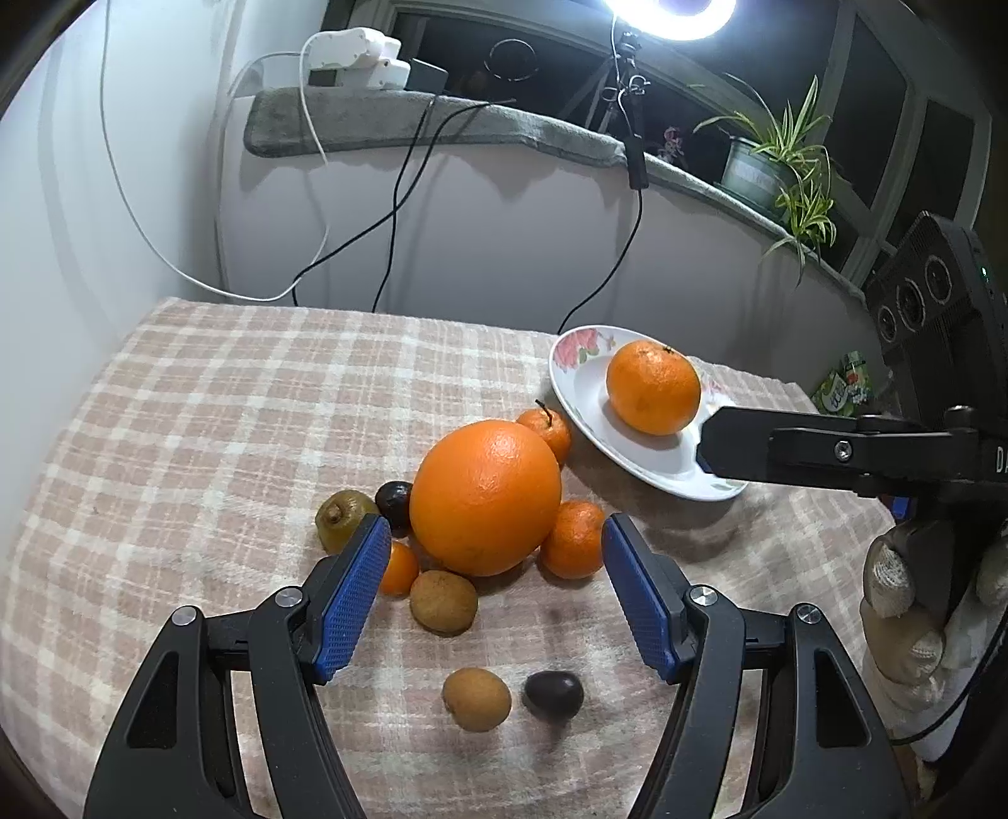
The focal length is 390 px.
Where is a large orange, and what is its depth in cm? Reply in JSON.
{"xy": [484, 501], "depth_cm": 14.5}
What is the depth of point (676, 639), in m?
0.064
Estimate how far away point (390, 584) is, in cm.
14.9
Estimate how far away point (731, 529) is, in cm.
23.5
